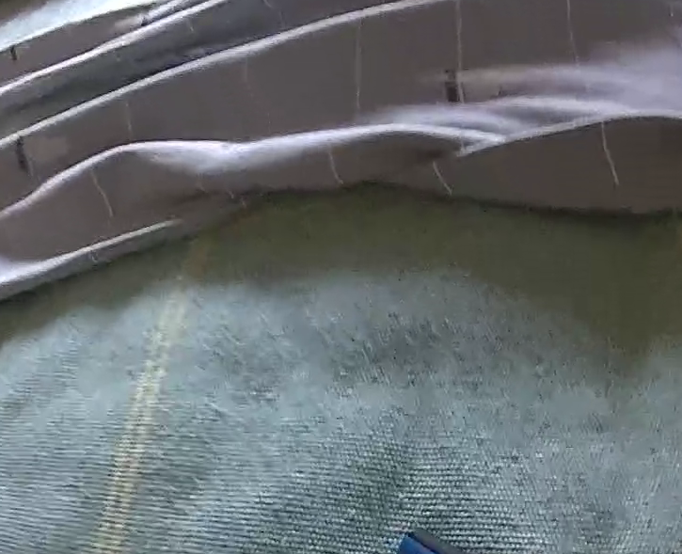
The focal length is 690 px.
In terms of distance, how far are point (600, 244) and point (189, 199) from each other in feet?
0.45

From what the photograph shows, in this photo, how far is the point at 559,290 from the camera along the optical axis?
0.614 ft

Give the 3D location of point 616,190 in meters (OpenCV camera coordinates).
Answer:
(0.081, -0.027, 0.194)

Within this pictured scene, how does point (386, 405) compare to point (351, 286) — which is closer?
point (386, 405)

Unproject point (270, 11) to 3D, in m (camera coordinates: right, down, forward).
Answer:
(-0.028, -0.126, 0.317)

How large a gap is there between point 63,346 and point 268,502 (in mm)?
96

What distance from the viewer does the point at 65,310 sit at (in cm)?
22.9

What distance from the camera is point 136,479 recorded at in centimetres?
17.6

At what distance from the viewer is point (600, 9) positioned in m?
0.26

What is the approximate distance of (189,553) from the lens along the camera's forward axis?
6.29 inches

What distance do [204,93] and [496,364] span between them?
158 mm

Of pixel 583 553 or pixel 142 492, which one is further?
pixel 142 492

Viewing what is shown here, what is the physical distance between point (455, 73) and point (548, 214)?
0.260 feet

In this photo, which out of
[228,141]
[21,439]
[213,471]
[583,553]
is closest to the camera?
[583,553]

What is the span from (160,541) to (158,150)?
0.473ft

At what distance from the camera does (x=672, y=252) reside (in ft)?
0.61

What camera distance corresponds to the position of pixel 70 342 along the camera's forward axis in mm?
217

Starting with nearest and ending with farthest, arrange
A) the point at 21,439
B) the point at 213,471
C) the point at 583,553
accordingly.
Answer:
the point at 583,553 < the point at 213,471 < the point at 21,439

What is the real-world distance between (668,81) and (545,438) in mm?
156

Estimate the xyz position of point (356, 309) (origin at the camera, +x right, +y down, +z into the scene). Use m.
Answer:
(0.004, 0.009, 0.197)

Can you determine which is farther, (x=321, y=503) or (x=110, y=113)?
(x=110, y=113)

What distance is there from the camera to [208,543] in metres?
0.16

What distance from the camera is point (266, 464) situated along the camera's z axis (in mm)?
171
